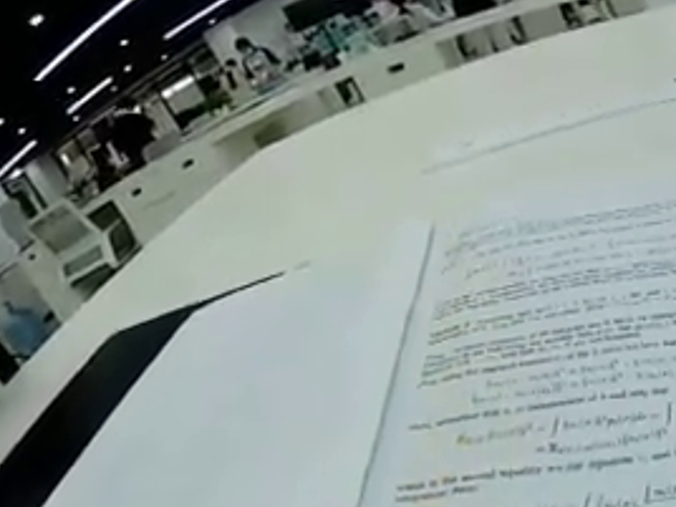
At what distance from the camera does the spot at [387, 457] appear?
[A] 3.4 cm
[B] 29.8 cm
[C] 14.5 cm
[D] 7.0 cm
C
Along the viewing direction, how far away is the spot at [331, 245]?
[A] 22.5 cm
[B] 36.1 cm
B
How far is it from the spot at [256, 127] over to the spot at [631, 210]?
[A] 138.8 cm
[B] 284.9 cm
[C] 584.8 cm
B
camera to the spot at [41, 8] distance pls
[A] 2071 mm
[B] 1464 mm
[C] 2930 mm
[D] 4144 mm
D
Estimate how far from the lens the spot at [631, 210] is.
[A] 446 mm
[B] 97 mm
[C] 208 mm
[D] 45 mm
C
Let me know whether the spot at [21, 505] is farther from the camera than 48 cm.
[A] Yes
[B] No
B
